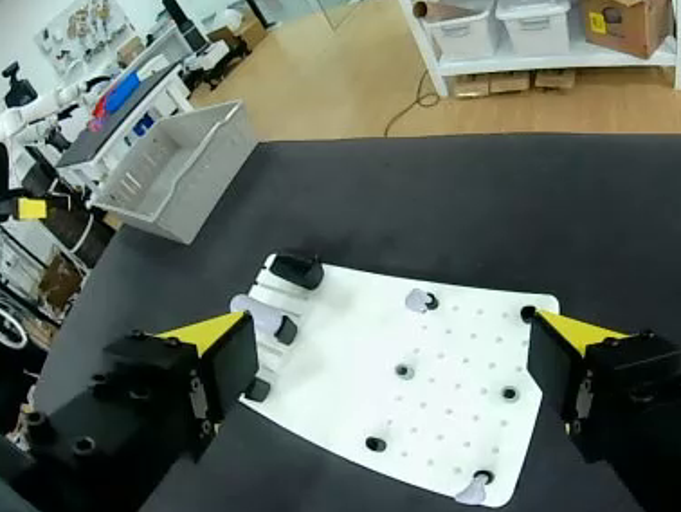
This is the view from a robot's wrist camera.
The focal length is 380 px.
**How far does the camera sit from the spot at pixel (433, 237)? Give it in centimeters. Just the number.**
34

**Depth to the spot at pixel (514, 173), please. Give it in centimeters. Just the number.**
33

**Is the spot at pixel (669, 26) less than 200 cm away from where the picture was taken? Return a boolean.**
true

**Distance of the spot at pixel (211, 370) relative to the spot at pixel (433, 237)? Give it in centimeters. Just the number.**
28

